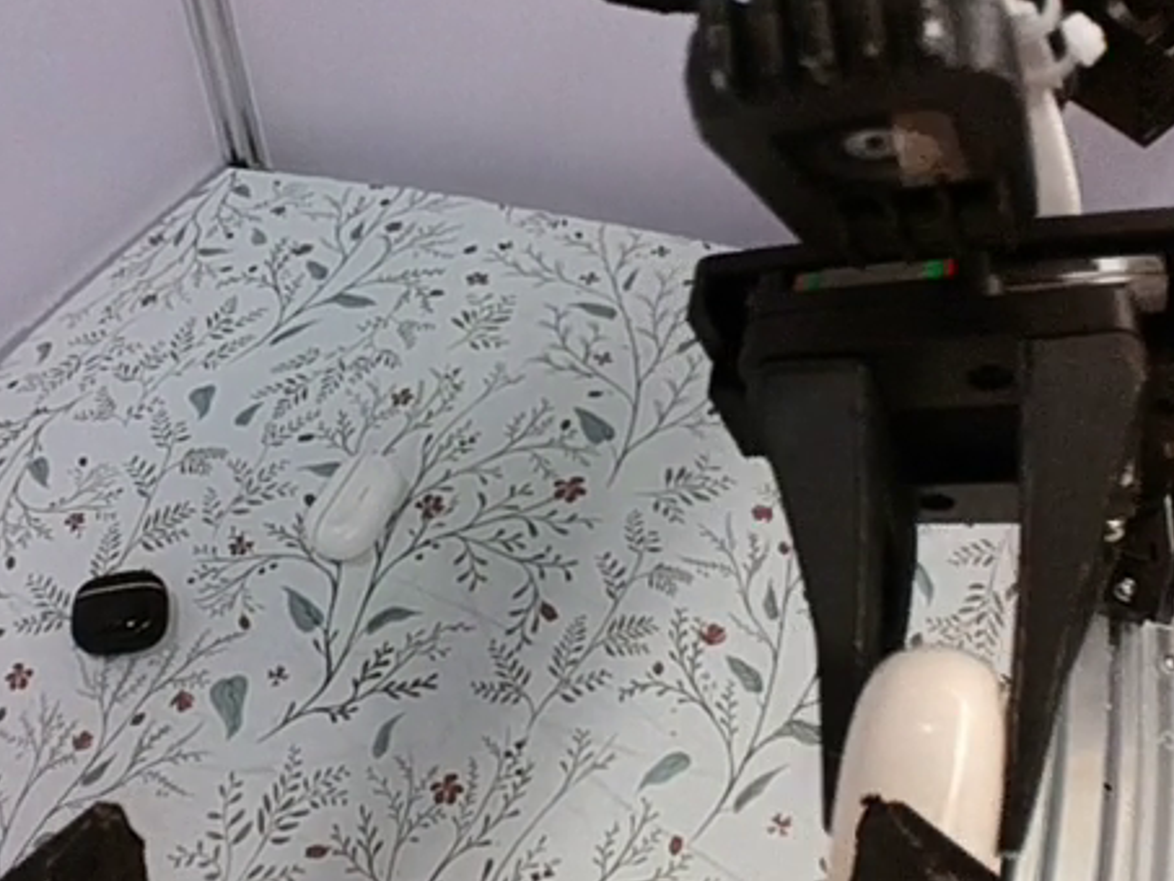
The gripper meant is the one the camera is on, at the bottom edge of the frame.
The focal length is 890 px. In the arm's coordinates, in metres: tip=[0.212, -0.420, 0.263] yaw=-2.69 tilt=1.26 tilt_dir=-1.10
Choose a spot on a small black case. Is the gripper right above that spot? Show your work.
Small black case: pixel (120, 612)
Where the gripper would land: below the image
Error right in the image ≈ -0.203 m
Error up in the image ≈ 0.197 m
Image right, in the arm's axes = (cos(yaw), sin(yaw)) = (cos(-2.69), sin(-2.69)) = (-0.900, -0.436)
Image up, in the arm's axes = (-sin(yaw), cos(yaw)) = (0.436, -0.900)
Move = error right × image right + error up × image up = -0.203 × (-0.900, -0.436) + 0.197 × (0.436, -0.900) = (0.269, -0.089) m
Goal = tip + move = (0.212, -0.420) + (0.269, -0.089) = (0.481, -0.509) m
Distance to move = √(0.269² + (-0.089)²) = 0.283 m
Lined up (within 0.02 m)? 0.283 ≥ 0.02, so no
